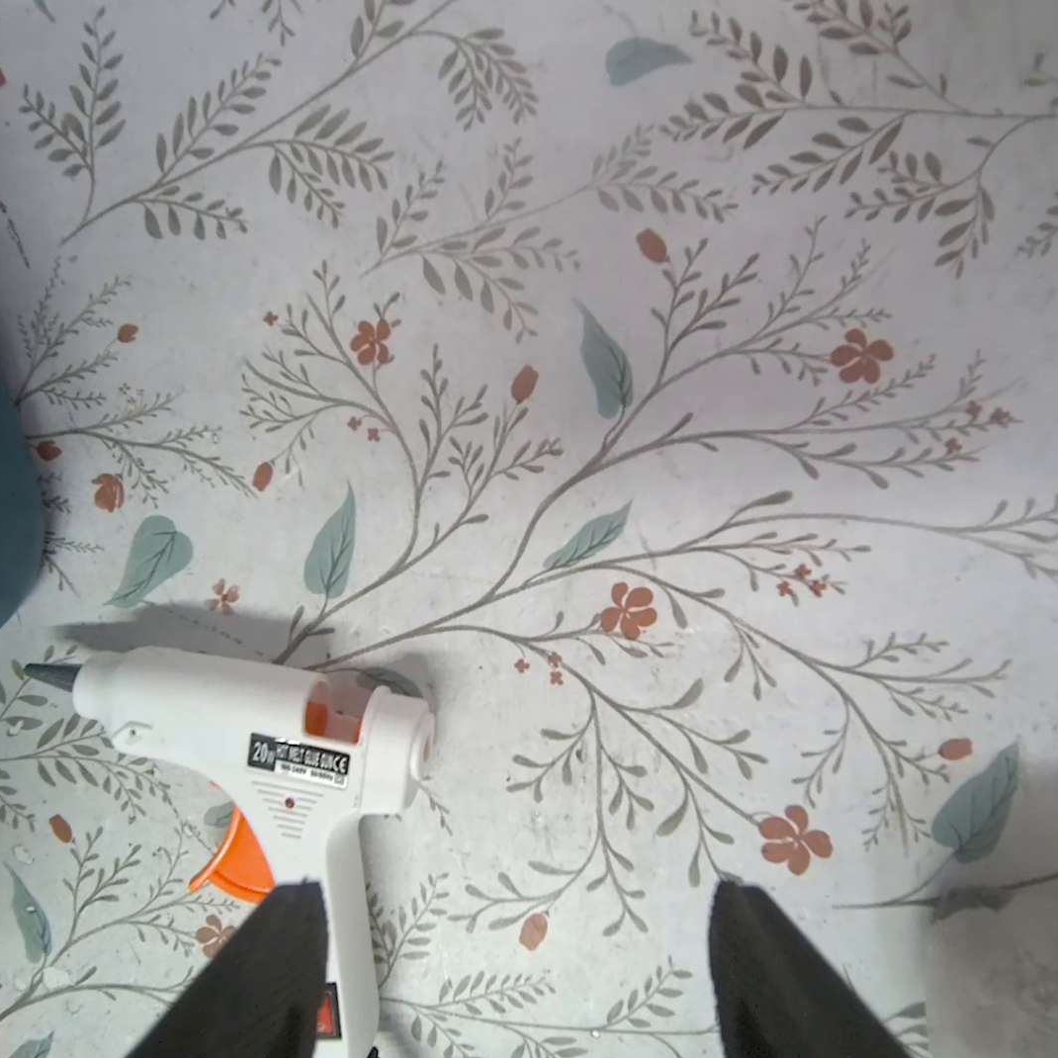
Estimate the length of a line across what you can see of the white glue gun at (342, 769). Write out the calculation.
True size: about 8.0 cm
Endpoints: (215, 854), (430, 712)
Size in pixels = sqrt((430 - 215)^2 + (854 - 712)^2) = 258 px
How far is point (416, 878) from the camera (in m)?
0.205
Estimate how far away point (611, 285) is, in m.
0.190
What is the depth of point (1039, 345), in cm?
17.6
